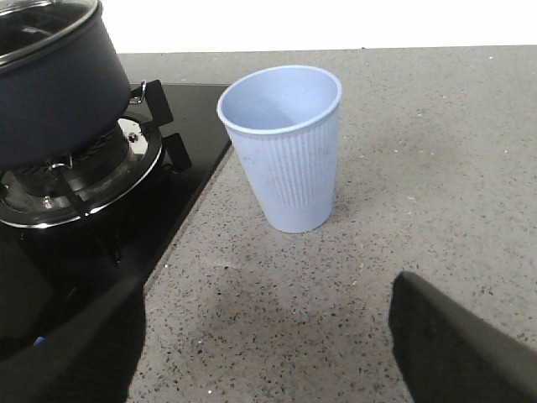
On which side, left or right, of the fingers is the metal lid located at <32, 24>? Left
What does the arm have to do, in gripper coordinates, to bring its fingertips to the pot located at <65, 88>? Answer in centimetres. Left by 15.4 cm; up by 3.4 cm; forward by 22.7 cm
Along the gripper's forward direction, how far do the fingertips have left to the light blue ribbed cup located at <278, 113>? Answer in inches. 8.3 in
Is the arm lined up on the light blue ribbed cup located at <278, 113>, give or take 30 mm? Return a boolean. True
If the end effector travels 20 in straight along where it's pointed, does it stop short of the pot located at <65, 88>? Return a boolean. False
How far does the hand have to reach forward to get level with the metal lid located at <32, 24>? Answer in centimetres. 33.7 cm
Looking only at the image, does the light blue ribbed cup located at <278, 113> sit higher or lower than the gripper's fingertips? Higher
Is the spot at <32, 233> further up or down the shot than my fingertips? Up
